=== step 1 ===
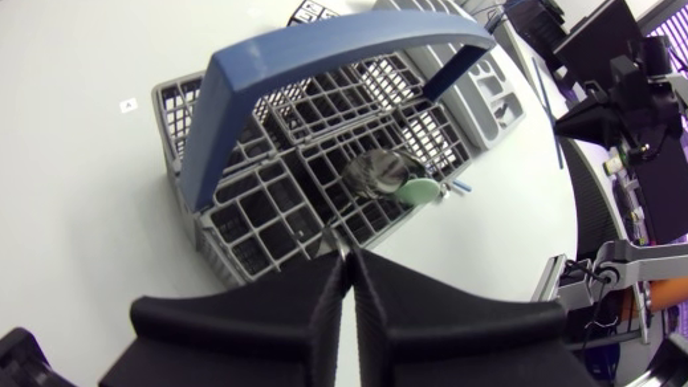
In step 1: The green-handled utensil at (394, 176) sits 7 in from the camera.
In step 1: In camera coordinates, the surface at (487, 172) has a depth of 19 in.
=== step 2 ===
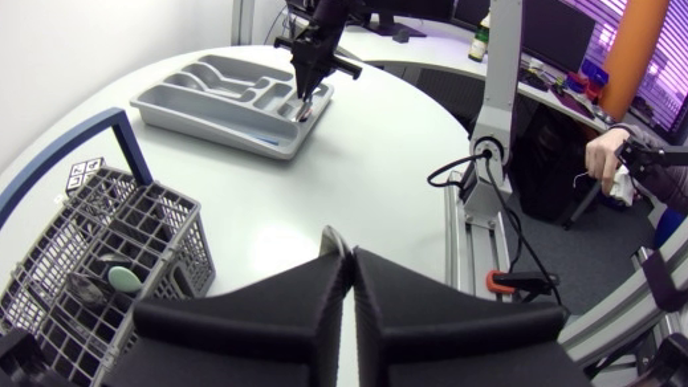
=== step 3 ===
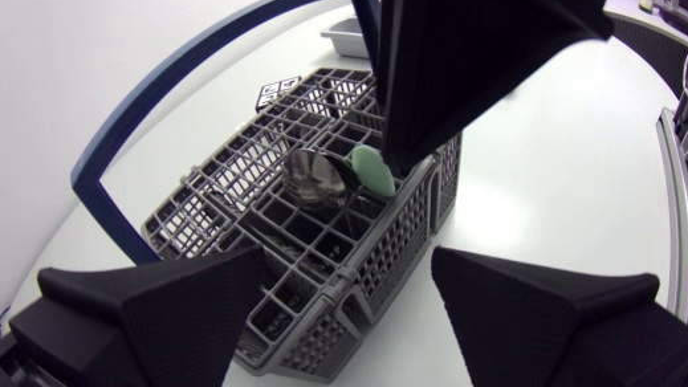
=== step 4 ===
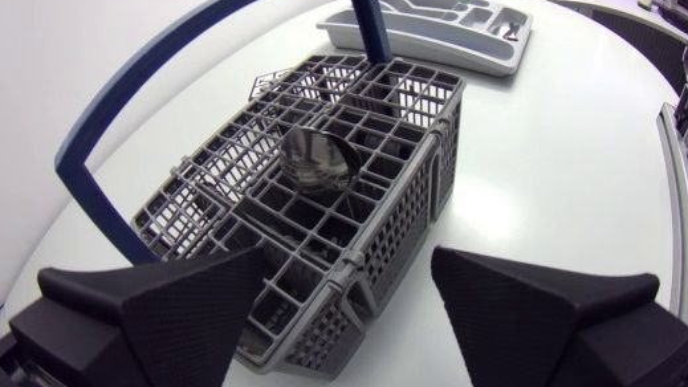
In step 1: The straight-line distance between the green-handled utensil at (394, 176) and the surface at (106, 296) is 10 in.
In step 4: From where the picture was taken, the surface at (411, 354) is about 8 in away.
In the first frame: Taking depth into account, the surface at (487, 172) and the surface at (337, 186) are 15 in apart.
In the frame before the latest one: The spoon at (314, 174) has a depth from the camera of 6 in.
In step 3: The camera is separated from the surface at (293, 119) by 9 in.
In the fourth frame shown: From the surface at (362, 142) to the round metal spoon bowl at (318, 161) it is 2 in.
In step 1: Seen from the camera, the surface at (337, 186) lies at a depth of 7 in.
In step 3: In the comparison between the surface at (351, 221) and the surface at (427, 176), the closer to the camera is the surface at (351, 221).
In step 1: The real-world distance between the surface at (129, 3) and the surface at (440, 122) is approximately 17 in.
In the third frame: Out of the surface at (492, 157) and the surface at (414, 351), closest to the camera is the surface at (414, 351).
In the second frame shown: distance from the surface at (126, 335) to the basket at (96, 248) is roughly 3 in
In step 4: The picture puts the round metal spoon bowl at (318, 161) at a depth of 6 in.
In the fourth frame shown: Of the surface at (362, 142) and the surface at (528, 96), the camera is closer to the surface at (362, 142).
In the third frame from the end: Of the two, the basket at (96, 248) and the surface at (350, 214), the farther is the surface at (350, 214).
